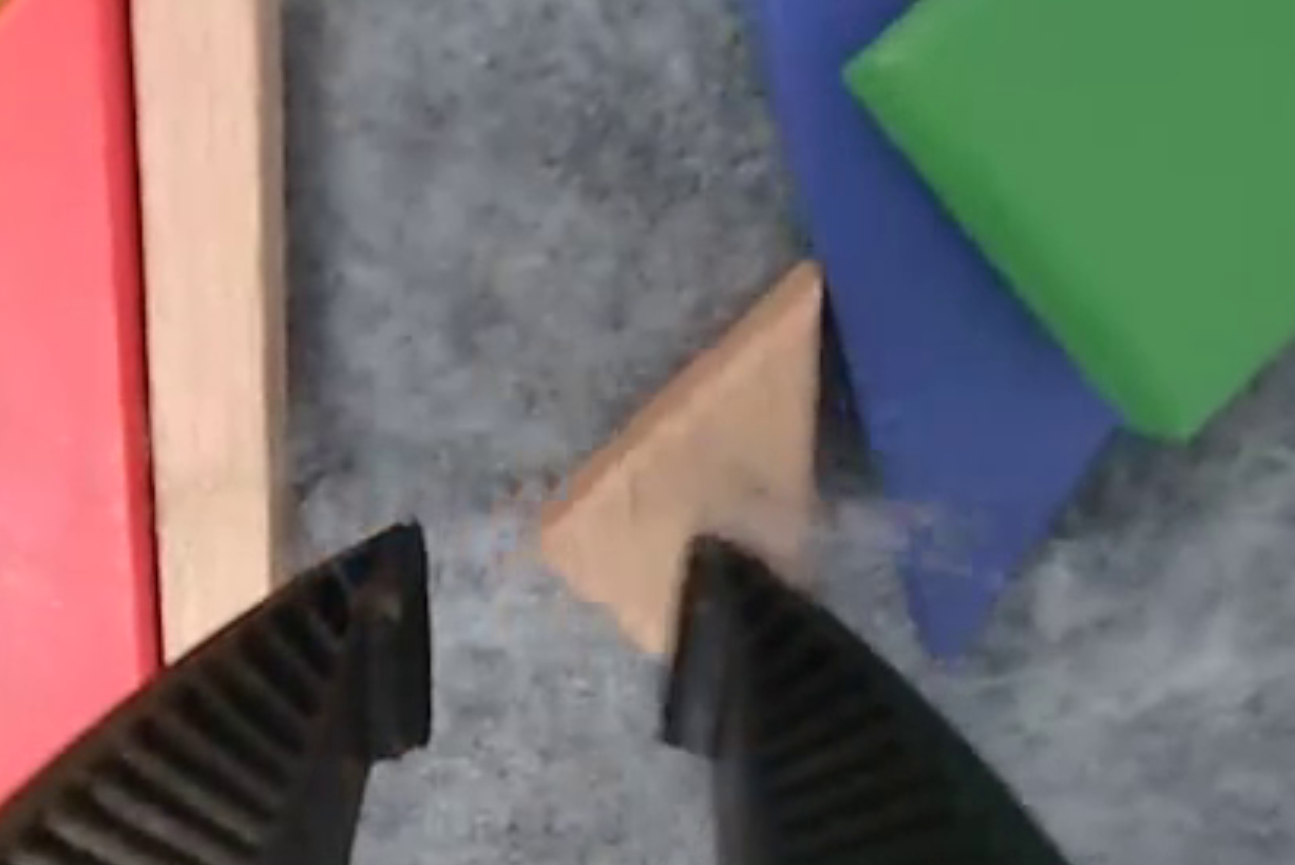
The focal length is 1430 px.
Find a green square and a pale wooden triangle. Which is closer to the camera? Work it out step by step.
Green square: pixel (1182, 96), depth ≈ 9.5 cm
Pale wooden triangle: pixel (717, 457), depth ≈ 11.7 cm
Compare the depths: 9.5 < 11.7
Closer to the camera: green square
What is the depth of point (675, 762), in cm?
13.6
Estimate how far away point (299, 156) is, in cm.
11.7
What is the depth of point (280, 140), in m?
0.11
